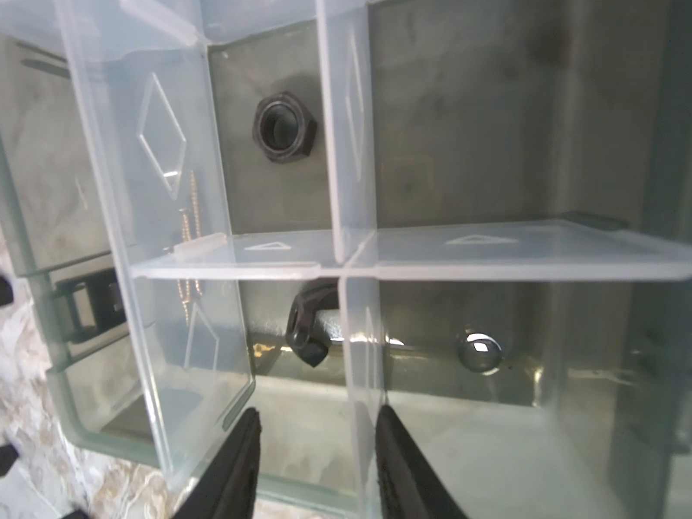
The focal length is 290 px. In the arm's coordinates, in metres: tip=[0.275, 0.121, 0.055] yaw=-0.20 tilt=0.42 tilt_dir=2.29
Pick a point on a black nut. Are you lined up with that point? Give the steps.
Black nut: pixel (285, 125)
Going straight down, the gripper lands at: (346, 356)
Gap right in the image ~ -0.026 m
Gap up in the image ~ 0.092 m
Image right, in the arm's axes = (cos(yaw), sin(yaw)) = (cos(-0.20), sin(-0.20)) = (0.980, -0.199)
Image up, in the arm's axes = (-sin(yaw), cos(yaw)) = (0.199, 0.980)
Move = gap right * image right + gap up * image up = -0.026 * (0.980, -0.199) + 0.092 * (0.199, 0.980) = (-0.007, 0.095) m
Goal = tip + move = (0.275, 0.121) + (-0.007, 0.095) = (0.268, 0.216) m
Length of the move = sqrt((-0.007)**2 + 0.095**2) = 0.095 m
Lined up (within 0.02 m)? 0.095 >= 0.02, so no
